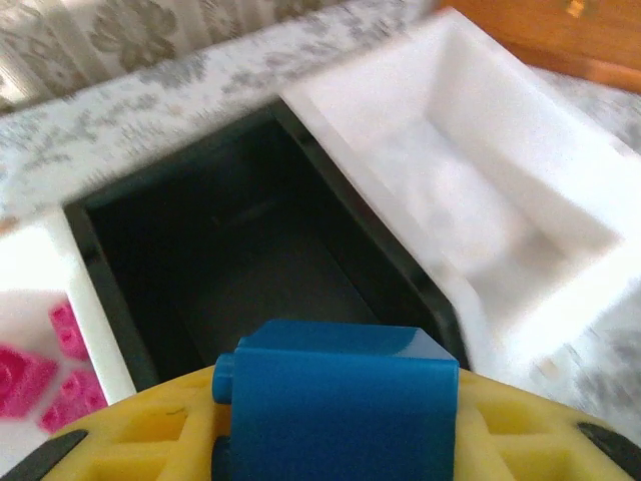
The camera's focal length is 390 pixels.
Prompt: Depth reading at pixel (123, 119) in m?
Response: roughly 0.305 metres

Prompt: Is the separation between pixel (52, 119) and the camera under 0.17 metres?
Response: no

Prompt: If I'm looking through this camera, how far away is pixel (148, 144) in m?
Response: roughly 0.294 metres

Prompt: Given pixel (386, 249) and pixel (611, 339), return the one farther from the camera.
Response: pixel (611, 339)

